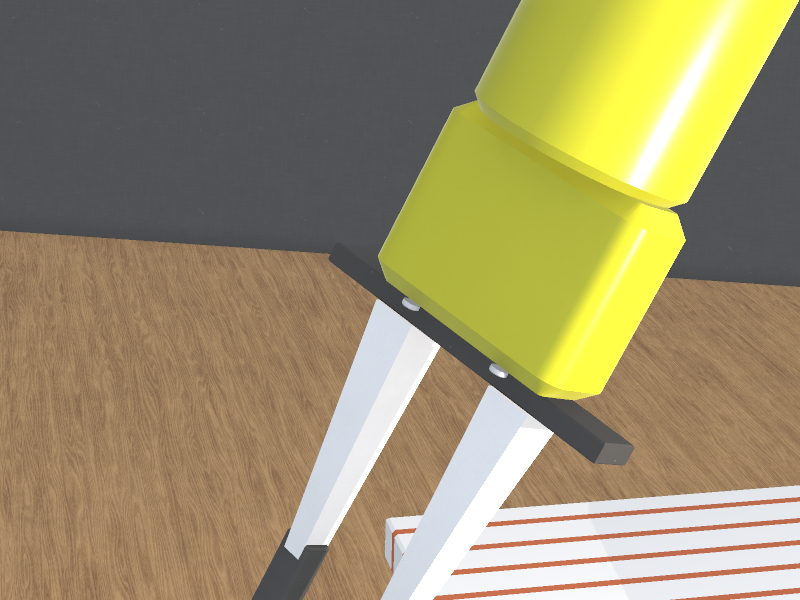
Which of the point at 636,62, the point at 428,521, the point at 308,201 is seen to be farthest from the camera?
the point at 308,201

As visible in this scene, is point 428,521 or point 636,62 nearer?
point 636,62

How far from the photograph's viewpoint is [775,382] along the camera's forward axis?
3.635 metres

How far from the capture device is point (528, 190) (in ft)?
1.441

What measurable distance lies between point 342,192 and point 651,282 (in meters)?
3.883

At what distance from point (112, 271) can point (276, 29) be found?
0.698m

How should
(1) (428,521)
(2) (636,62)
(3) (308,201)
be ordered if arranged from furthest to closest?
(3) (308,201) → (1) (428,521) → (2) (636,62)

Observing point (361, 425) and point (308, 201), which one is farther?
point (308, 201)

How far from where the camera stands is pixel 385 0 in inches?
162.69

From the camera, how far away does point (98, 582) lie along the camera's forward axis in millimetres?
2766

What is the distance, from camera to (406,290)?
18.27 inches

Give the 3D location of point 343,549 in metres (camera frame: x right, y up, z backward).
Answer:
(-0.093, -0.411, -2.892)

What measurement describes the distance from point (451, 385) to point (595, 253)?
3.154 metres

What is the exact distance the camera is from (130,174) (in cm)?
436.8

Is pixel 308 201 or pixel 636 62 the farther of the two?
pixel 308 201

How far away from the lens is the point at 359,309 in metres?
3.986

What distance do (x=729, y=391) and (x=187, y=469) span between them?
44.94 inches

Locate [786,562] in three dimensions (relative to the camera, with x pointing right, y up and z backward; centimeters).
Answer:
(23.7, -16.1, -107.6)

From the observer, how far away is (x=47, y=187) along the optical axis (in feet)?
14.474

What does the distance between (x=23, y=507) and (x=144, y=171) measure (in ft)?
4.966

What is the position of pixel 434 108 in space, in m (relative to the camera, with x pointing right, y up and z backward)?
(0.083, 0.458, -4.201)

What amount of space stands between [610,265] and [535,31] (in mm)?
59

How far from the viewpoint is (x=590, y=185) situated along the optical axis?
43.1cm
